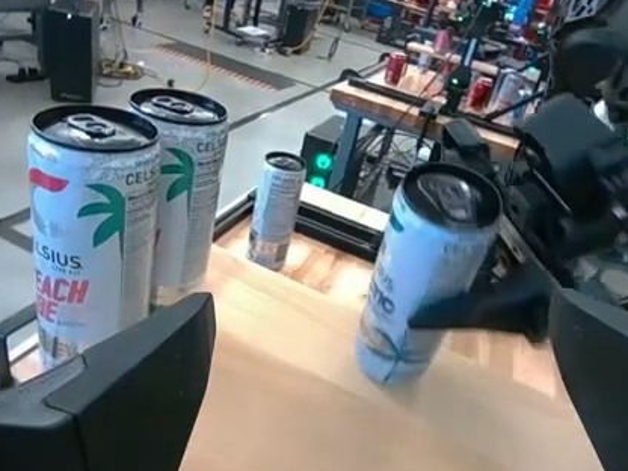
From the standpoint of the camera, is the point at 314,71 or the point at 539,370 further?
the point at 314,71

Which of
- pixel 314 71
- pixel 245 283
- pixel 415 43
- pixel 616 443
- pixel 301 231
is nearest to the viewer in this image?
pixel 616 443

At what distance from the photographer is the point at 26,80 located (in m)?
3.433

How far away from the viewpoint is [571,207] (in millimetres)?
265

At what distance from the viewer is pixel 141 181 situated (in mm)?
230

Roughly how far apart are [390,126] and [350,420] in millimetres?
1548

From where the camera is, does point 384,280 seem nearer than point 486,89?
Yes

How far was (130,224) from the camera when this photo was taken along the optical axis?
0.237 metres

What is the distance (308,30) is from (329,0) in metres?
0.398

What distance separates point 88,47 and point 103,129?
3456mm

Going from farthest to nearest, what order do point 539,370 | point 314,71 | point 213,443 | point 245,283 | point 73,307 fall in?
point 314,71, point 539,370, point 245,283, point 213,443, point 73,307

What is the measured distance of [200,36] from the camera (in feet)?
17.278

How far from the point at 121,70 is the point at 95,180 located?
412.2cm

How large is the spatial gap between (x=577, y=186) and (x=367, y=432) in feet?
0.634

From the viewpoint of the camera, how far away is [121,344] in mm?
80

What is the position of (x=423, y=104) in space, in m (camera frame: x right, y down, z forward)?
(0.406, -0.484, 1.791)

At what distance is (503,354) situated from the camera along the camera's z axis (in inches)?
25.20

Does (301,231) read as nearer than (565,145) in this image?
No

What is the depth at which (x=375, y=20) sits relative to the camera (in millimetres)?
5548

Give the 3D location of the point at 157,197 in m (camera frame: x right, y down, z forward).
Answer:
(-0.079, -0.020, 0.252)

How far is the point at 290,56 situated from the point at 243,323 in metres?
5.651

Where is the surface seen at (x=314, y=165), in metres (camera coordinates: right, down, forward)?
(0.006, -0.336, 2.345)

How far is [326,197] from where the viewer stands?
0.911 meters
